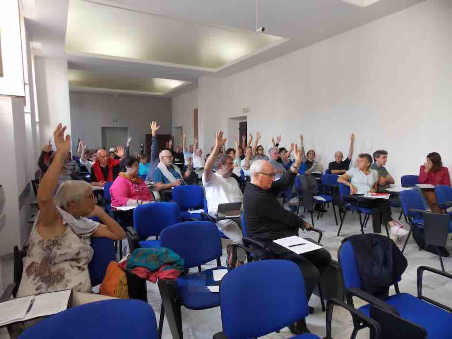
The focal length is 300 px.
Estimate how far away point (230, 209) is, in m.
2.875
